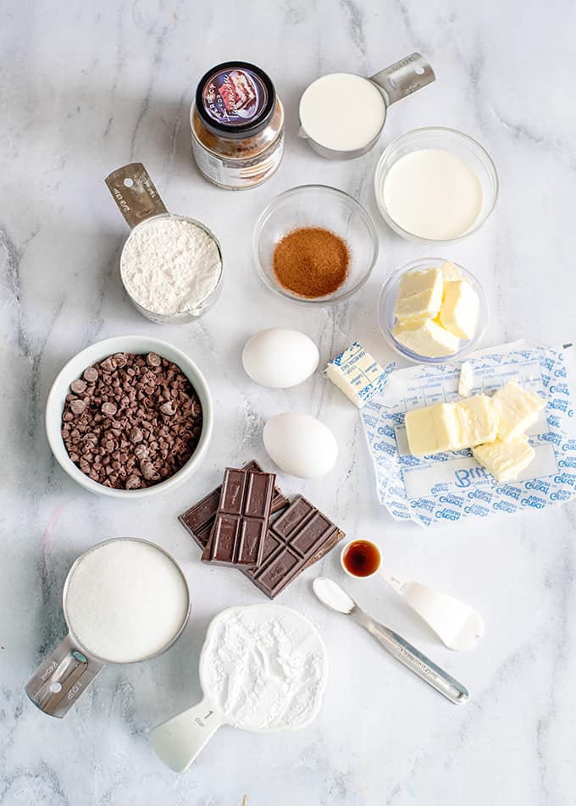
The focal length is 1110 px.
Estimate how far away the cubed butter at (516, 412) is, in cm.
81.4
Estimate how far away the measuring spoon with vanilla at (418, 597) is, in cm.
80.5
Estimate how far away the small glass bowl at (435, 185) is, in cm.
85.5
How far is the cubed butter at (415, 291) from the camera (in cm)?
78.4
